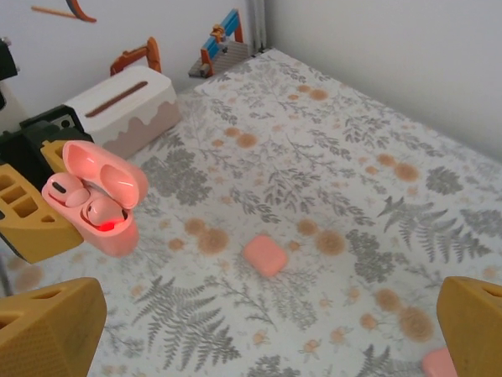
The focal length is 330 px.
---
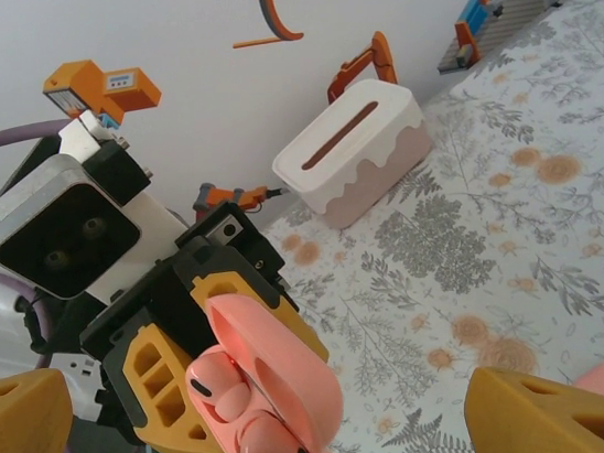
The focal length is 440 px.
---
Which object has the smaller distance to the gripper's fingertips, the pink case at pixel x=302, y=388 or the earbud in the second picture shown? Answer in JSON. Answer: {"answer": "pink case"}
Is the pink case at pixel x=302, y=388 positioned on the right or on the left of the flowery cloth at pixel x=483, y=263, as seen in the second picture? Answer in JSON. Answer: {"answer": "left"}
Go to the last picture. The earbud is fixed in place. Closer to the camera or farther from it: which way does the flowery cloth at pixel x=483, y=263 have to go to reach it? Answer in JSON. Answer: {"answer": "closer"}
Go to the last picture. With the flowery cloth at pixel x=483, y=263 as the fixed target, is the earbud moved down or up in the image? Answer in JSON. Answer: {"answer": "up"}
